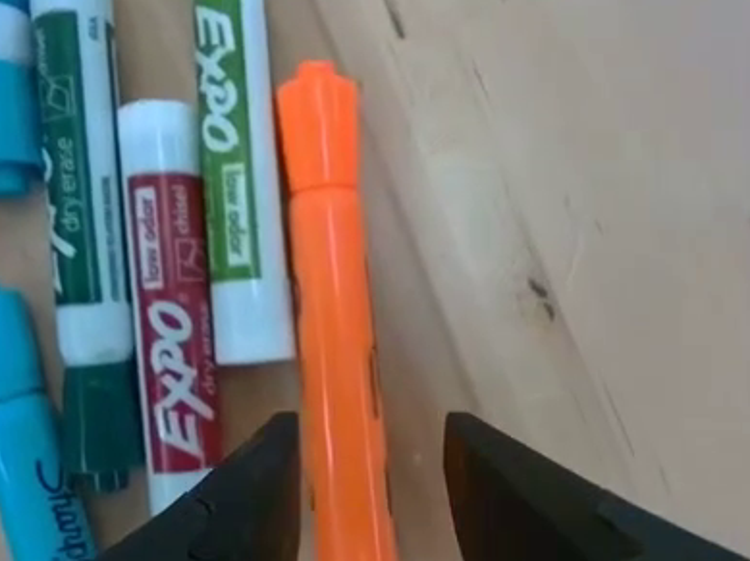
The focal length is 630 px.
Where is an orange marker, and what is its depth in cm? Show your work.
Pixel: (317, 99)
Edge pixels: (299, 344), (372, 338)
Apparent size = √((372 - 299)² + (344 - 338)²) = 73 px
Actual size ≈ 1.6 cm
Distance from the camera = focal length · actual size / apparent size = 630 · 1.6 / 73 = 13.8 cm
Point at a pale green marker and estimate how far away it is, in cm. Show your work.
Pixel: (253, 311)
Edge pixels: (203, 171), (276, 165)
Apparent size = √((276 - 203)² + (171 - 165)²) = 73 px
Actual size ≈ 1.6 cm
Distance from the camera = focal length · actual size / apparent size = 630 · 1.6 / 73 = 13.8 cm
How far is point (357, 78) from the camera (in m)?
0.150
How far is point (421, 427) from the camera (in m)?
0.149
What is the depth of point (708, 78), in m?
0.148
